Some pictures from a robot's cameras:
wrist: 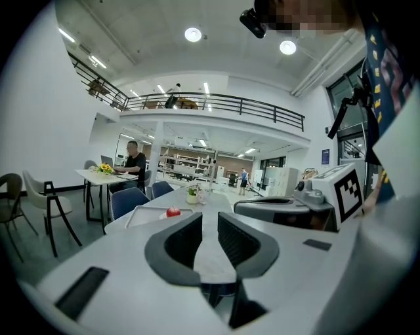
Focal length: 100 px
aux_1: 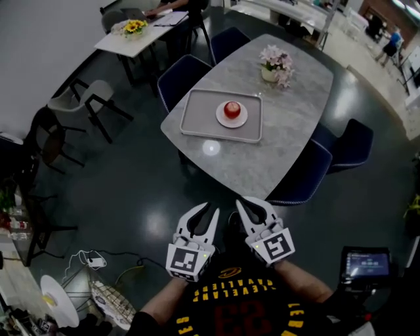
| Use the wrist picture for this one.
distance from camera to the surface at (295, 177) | 3.10 meters. |
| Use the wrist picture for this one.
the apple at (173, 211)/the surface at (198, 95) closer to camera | The apple at (173, 211). |
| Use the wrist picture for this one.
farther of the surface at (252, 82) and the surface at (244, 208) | The surface at (252, 82). |
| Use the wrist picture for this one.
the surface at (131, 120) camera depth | 3.20 meters. |
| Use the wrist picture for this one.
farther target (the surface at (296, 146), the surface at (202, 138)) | The surface at (202, 138). |
